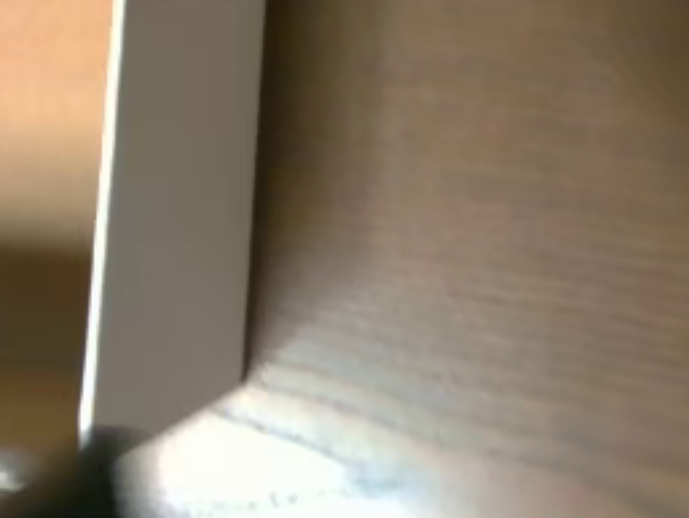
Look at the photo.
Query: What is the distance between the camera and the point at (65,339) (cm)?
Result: 30.2 cm
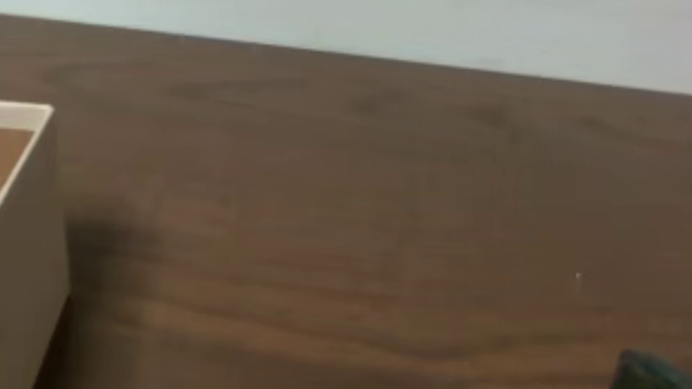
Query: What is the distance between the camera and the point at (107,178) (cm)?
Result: 42.0 cm
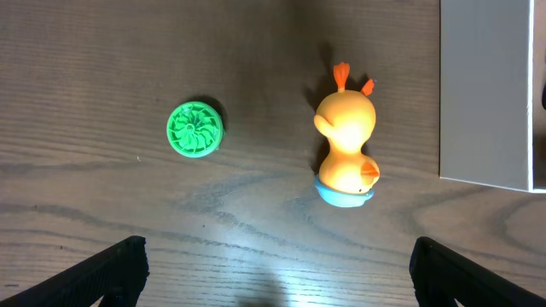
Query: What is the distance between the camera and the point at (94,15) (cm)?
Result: 27.9 cm
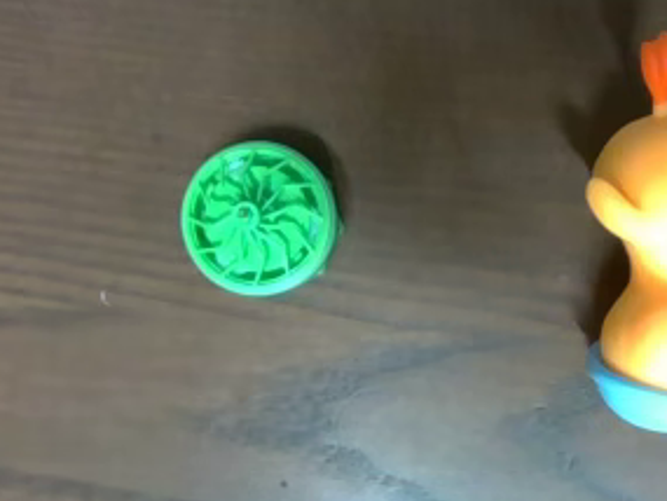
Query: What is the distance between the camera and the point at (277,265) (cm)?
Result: 26.6 cm
